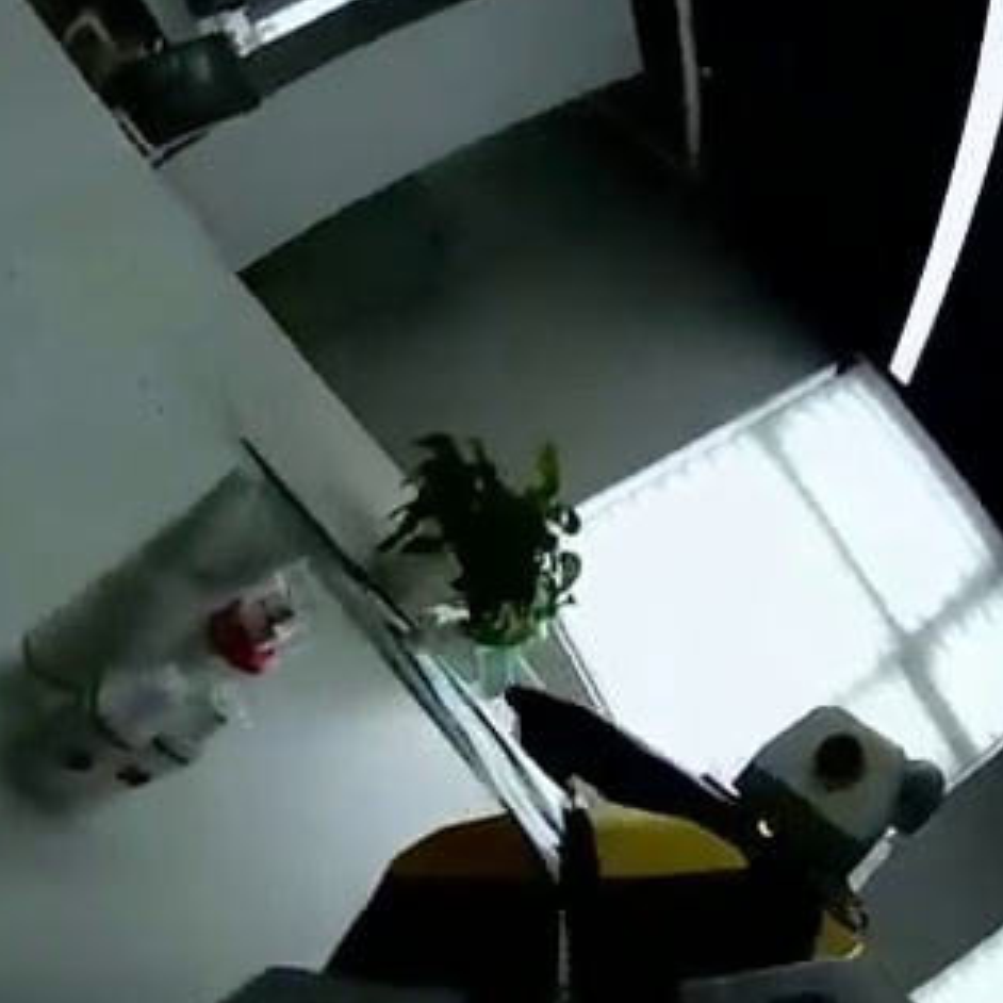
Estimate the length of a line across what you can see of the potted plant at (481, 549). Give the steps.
True span ≈ 31.8 cm
Endpoints: (473, 639), (489, 461)
Apparent span = √((489 − 473)² + (639 − 461)²) = 179 px
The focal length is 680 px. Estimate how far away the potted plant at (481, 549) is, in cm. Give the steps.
Depth = focal length × true span ÷ apparent span = 680 × 31.8 ÷ 179 = 120.8 cm
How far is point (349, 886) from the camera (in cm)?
47.3
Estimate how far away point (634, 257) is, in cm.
324.2
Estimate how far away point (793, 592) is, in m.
2.517
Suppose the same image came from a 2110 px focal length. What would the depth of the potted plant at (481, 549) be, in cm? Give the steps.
Depth = focal length × true span ÷ apparent span = 2110 × 31.8 ÷ 179 = 374.8 cm
